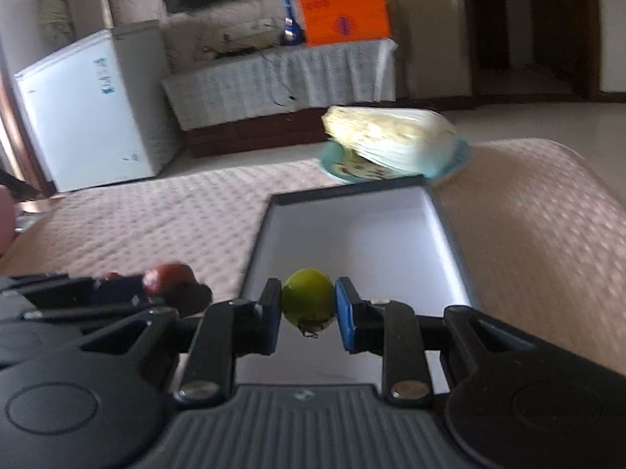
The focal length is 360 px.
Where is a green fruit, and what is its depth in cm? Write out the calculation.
Pixel: (309, 293)
Edge pixels: (308, 268), (308, 331)
Apparent span = 331 - 268 = 63 px
Physical span ≈ 2.5 cm
Distance from the camera = focal length · physical span / apparent span = 360 · 2.5 / 63 = 14.3 cm
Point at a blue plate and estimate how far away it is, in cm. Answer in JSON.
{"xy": [339, 161], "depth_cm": 51.8}
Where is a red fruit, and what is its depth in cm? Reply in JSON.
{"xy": [160, 280], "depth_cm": 19.6}
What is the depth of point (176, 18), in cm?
200.9
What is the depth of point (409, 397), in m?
0.054
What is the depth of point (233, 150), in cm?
198.5
